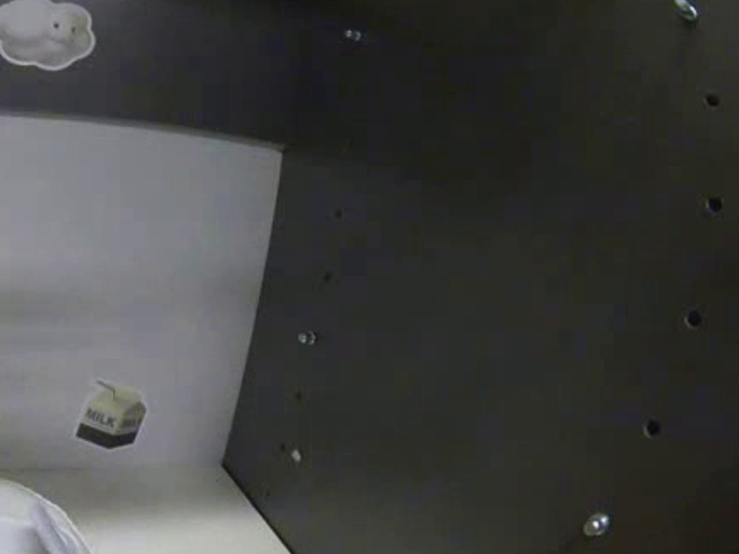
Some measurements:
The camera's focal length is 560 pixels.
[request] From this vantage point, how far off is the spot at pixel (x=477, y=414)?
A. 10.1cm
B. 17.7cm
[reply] B
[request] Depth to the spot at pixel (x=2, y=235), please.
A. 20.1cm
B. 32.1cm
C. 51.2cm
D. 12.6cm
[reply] A
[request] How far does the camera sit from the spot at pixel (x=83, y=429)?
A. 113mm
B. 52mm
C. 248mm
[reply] C
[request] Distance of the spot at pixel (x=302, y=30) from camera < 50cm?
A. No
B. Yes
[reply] B
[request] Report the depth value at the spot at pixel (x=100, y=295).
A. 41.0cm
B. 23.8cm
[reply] B
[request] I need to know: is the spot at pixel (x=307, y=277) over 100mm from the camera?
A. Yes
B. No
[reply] A
